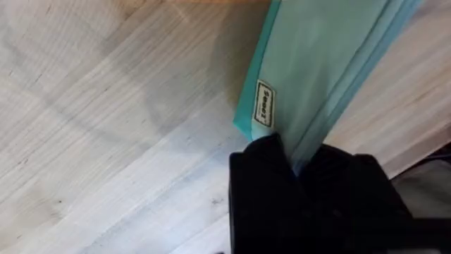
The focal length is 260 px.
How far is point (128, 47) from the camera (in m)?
0.20
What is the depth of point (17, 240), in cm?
27.2
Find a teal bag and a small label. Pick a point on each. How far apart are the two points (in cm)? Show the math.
Teal bag: pixel (328, 37), depth: about 14.9 cm
Small label: pixel (263, 112), depth: about 19.0 cm
Difference in the image plane: about 5.1 cm
Depth difference = 19.0 - 14.9 = 4.1 cm
Distance = sqrt(difference in the image plane^2 + depth difference^2) = sqrt(5.1^2 + 4.1^2) = 6.5 cm
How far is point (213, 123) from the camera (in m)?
0.25
